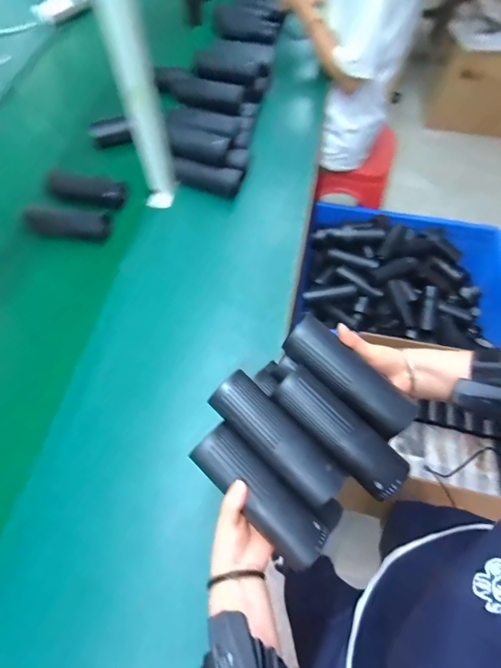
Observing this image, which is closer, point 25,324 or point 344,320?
point 25,324

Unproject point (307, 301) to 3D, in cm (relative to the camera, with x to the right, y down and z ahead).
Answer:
(18.1, -10.4, 112.6)

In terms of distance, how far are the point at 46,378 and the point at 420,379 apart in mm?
846

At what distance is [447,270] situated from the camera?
50.53 inches

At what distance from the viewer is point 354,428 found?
0.380 meters

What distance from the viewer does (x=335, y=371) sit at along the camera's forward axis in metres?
0.398

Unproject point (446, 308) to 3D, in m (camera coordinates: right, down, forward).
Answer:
(0.671, -0.088, 1.207)

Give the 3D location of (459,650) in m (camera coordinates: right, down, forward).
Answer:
(0.115, 0.174, 0.194)

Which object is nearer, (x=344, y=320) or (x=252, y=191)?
(x=252, y=191)

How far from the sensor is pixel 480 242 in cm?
136.9

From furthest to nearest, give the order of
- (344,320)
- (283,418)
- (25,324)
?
(344,320) → (25,324) → (283,418)

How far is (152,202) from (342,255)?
2.151ft

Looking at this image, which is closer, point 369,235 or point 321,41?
point 321,41

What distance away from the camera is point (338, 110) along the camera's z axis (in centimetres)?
105.5

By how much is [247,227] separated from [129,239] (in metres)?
0.302

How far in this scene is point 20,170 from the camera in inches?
35.39

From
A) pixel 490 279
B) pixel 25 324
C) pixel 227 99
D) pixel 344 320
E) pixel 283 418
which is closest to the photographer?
pixel 283 418

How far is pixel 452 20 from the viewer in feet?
6.651

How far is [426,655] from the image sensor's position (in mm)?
204

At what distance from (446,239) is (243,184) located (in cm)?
88.5

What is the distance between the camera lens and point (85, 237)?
74.6cm

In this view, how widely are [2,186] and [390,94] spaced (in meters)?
2.122

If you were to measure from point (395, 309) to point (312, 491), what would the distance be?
92.2cm
